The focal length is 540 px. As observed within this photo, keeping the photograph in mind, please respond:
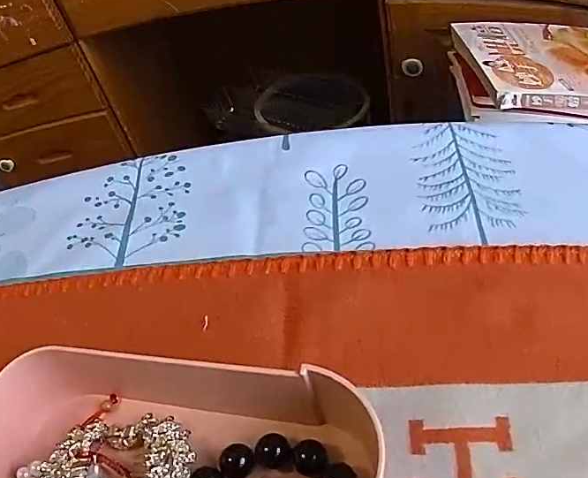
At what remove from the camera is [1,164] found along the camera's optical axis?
1.05 metres

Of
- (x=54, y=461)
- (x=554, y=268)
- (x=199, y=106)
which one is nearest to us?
(x=54, y=461)

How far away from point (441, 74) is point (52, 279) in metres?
0.73

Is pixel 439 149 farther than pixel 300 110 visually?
No

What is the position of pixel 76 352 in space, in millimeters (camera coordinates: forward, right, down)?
(215, -94, 47)

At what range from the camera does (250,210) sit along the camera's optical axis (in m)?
0.32

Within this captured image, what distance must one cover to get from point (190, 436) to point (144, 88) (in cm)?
94.1

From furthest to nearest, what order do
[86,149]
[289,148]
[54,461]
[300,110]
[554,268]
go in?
[300,110] > [86,149] > [289,148] > [554,268] > [54,461]

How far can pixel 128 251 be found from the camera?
31.7 centimetres

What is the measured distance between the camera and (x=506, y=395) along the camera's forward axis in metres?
0.22

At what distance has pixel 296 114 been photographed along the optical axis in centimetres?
110.6

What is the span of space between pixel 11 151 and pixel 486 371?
1078mm

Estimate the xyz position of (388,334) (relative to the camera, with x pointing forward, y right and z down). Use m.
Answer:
(0.250, 0.045, 0.043)

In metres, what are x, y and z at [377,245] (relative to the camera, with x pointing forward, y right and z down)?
(0.290, 0.045, 0.002)

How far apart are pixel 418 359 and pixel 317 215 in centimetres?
10.7

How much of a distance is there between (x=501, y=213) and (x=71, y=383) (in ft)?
0.81

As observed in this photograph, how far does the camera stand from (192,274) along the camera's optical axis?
11.51 inches

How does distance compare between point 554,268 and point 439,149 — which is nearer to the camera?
point 554,268

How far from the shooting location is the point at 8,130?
98.5cm

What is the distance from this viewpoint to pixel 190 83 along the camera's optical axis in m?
1.17

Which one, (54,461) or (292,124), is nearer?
(54,461)

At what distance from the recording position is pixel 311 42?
3.428 feet

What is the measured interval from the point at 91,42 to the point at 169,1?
0.590 feet
